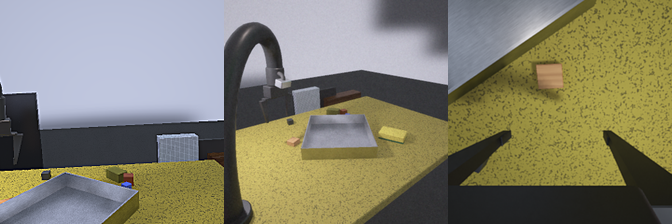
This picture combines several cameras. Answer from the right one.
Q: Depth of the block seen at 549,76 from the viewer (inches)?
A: about 8.5 inches
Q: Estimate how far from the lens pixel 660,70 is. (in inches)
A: about 8.7 inches
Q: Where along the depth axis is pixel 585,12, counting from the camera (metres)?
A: about 0.207 metres
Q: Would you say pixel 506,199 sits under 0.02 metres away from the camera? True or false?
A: false
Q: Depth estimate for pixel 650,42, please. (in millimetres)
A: about 212 millimetres
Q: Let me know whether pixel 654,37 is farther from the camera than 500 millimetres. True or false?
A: false
